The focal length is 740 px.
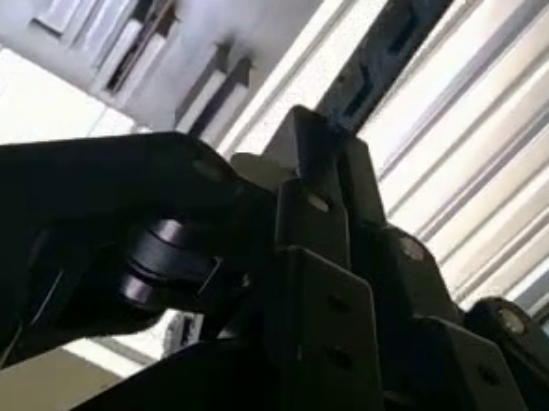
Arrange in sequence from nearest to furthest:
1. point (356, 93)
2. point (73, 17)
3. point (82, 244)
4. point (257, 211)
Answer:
point (82, 244) < point (257, 211) < point (356, 93) < point (73, 17)

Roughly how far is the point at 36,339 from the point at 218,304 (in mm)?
27

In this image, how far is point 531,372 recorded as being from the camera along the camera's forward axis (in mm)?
102

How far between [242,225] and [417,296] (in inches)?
1.09

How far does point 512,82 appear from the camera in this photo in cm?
31.0

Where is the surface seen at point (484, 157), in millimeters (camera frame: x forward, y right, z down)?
(329, 95, -22)

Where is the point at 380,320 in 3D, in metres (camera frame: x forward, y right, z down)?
(0.108, 0.016, 0.017)

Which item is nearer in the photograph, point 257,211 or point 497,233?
point 257,211

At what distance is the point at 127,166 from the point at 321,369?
42 mm

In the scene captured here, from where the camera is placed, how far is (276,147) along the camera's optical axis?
14.9 centimetres

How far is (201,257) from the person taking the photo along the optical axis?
106mm

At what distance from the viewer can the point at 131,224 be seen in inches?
3.88

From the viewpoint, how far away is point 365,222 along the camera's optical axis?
0.403ft

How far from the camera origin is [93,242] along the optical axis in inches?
3.71

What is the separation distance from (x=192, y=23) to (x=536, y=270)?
20.7 cm

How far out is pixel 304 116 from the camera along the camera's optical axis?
0.489 ft

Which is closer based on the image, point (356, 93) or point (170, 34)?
point (356, 93)

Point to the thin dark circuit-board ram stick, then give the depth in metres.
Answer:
(415,15), 0.136 metres
